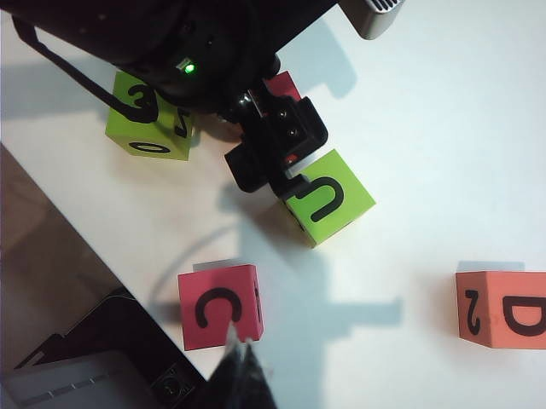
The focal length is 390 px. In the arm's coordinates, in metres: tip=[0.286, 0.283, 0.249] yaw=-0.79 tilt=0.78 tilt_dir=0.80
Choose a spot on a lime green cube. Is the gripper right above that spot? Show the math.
Lime green cube: at (164, 138)
Going straight down, the gripper lands at: (273, 313)
Gap right in the image ≈ -0.083 m
Gap up in the image ≈ 0.125 m
Image right, in the arm's axes = (cos(yaw), sin(yaw)) = (cos(-0.79), sin(-0.79)) = (0.704, -0.710)
Image up, in the arm's axes = (-sin(yaw), cos(yaw)) = (0.710, 0.704)
Move = gap right × image right + gap up × image up = -0.083 × (0.704, -0.710) + 0.125 × (0.710, 0.704) = (0.030, 0.147) m
Target = tip + move = (0.286, 0.283) + (0.030, 0.147) = (0.316, 0.430) m
Length of the move = √(0.030² + 0.147²) = 0.150 m
Lined up (within 0.02 m)? 0.150 ≥ 0.02, so no
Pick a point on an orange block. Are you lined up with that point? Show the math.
Orange block: at (501, 304)
Going straight down, the gripper lands at: (273, 313)
Gap right in the image ≈ 0.153 m
Gap up in the image ≈ 0.013 m
Image right, in the arm's axes = (cos(yaw), sin(yaw)) = (cos(-0.79), sin(-0.79)) = (0.704, -0.710)
Image up, in the arm's axes = (-sin(yaw), cos(yaw)) = (0.710, 0.704)
Move = gap right × image right + gap up × image up = 0.153 × (0.704, -0.710) + 0.013 × (0.710, 0.704) = (0.117, -0.099) m
Target = tip + move = (0.286, 0.283) + (0.117, -0.099) = (0.403, 0.184) m
Length of the move = √(0.117² + (-0.099)²) = 0.153 m
Lined up (within 0.02 m)? 0.153 ≥ 0.02, so no
